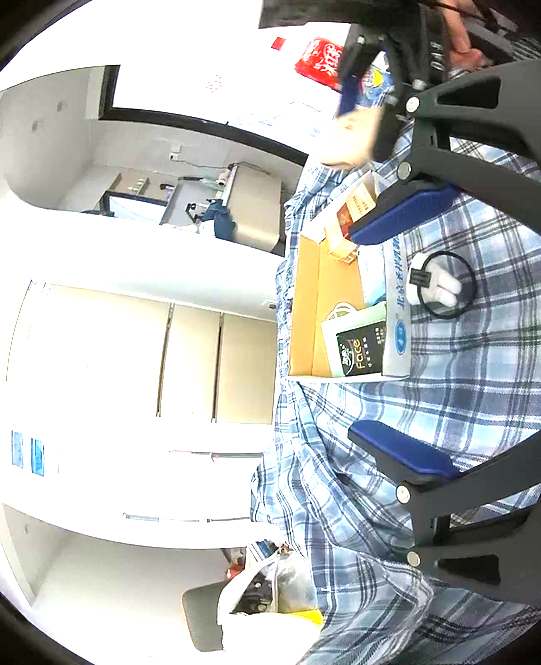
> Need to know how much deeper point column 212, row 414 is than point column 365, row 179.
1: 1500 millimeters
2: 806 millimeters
2
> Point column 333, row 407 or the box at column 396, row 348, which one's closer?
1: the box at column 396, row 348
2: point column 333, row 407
1
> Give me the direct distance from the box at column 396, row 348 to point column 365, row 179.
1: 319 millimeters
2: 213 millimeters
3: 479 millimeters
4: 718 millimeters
2
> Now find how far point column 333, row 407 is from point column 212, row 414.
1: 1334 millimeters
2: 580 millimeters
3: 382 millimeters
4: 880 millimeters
4
